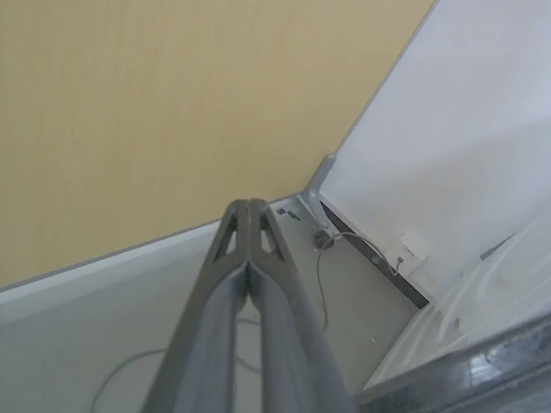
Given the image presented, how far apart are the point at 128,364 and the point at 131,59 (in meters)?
0.572

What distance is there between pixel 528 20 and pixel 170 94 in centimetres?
81.4

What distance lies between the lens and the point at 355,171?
115.5cm

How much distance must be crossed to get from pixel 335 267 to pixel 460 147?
0.509 meters

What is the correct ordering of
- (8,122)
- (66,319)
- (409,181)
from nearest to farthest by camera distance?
(8,122), (66,319), (409,181)

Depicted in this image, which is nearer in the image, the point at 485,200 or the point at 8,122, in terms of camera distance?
the point at 8,122

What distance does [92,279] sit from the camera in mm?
747

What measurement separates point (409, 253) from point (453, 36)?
63.7 centimetres

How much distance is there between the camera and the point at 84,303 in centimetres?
70.4

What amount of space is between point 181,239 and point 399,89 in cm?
75.6

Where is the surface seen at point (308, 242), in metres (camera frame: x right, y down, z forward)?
(0.108, 0.123, 1.162)

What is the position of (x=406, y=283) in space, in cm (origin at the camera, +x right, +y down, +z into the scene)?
(42.9, 25.5, 115.8)

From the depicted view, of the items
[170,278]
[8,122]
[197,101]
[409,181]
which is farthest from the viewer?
[409,181]

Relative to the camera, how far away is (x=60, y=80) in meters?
0.364

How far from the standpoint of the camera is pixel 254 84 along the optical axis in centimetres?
57.4

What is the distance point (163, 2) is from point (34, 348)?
0.637 m

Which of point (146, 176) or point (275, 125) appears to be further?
point (275, 125)

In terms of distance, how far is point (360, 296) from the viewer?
1.073 meters

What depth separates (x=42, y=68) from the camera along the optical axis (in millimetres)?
342

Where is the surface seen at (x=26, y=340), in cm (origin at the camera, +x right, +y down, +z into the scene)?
(-46.5, 25.2, 60.7)

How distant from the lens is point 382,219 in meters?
1.139

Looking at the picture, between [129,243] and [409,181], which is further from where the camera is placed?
[409,181]

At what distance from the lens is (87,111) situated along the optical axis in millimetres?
416
